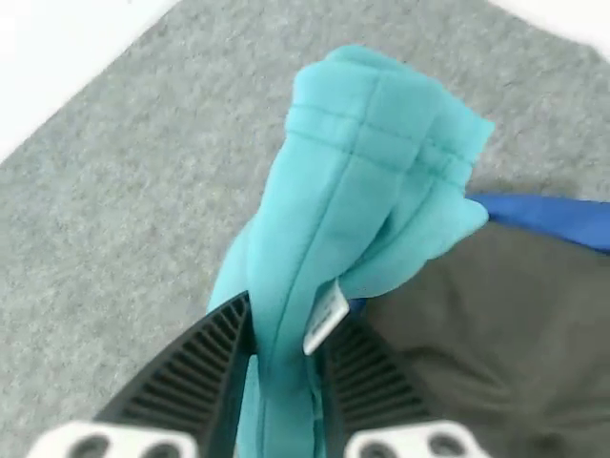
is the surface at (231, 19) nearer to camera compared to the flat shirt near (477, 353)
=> Nope
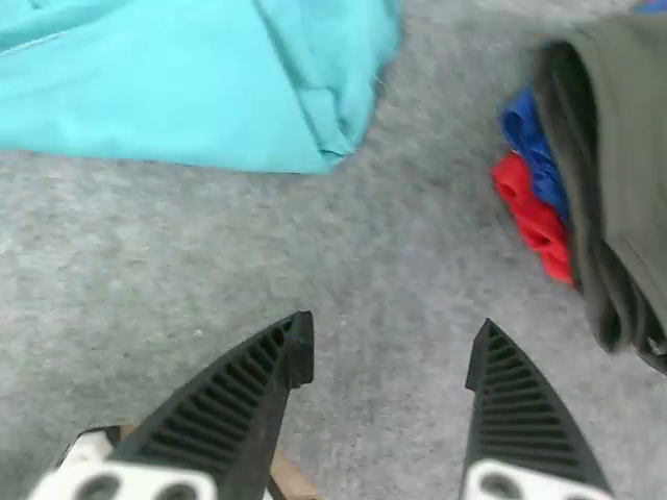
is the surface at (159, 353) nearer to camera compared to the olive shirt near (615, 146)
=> Nope
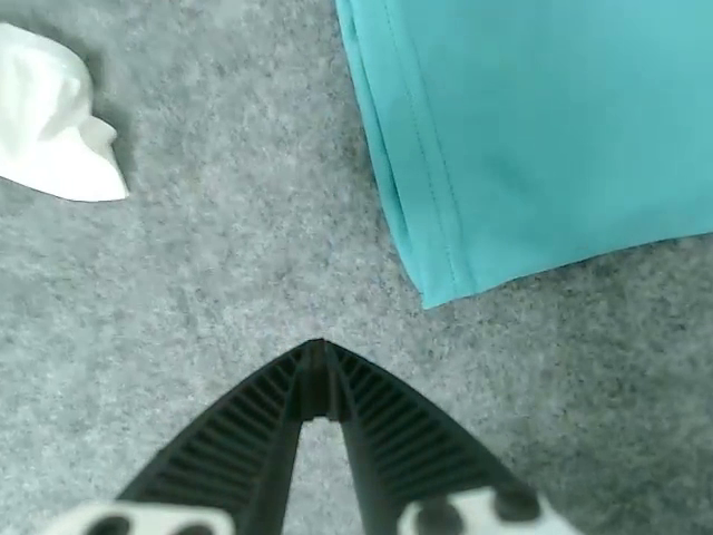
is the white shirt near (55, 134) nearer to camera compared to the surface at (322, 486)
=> Yep
